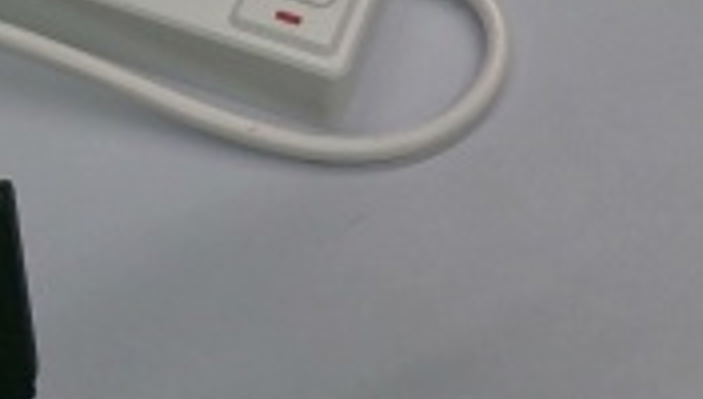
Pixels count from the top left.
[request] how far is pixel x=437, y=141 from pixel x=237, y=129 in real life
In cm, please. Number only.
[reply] 5.5
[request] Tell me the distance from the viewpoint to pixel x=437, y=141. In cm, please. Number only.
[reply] 24.1
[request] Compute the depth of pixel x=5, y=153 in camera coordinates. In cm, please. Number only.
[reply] 22.8
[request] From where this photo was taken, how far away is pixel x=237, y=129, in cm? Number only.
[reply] 22.9
